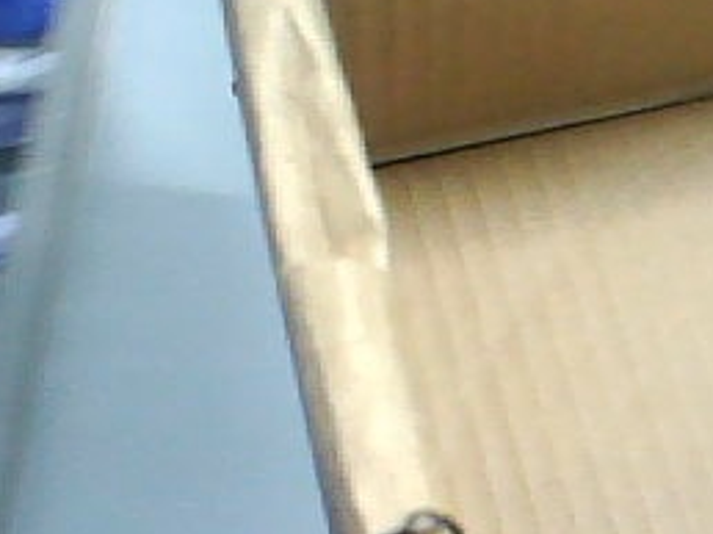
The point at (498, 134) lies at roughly 35.2 centimetres from the camera.
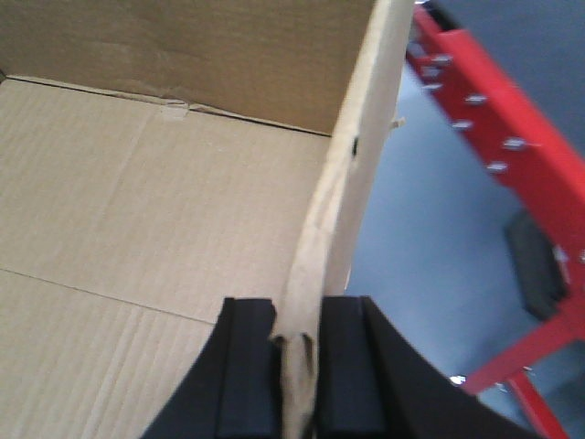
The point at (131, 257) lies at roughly 29.2 centimetres from the camera.
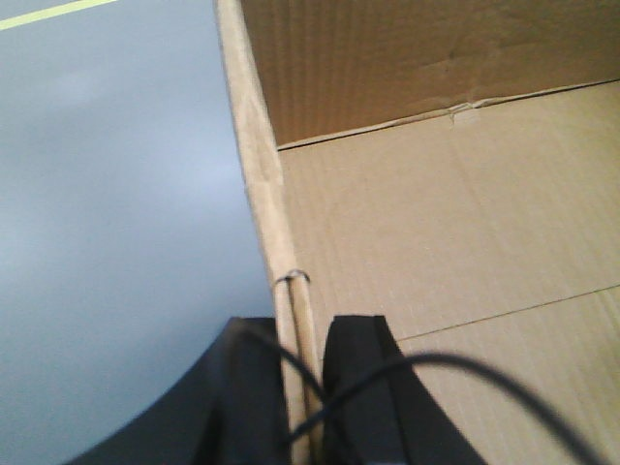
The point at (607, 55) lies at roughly 32.4 centimetres from the camera.
